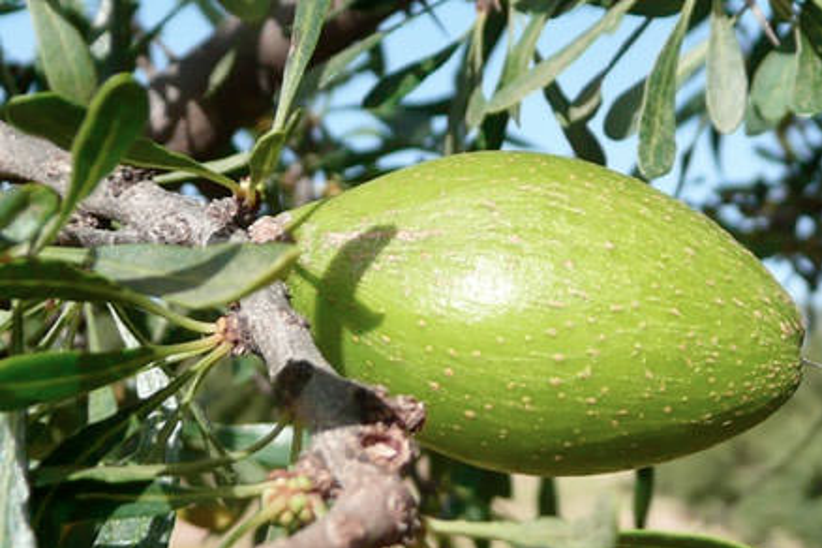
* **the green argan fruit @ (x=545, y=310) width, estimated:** 2.4 cm
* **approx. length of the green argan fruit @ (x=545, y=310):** 3.9 cm
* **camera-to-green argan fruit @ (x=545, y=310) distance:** 11.7 cm
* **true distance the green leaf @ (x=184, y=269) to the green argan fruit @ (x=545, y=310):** 3.0 cm
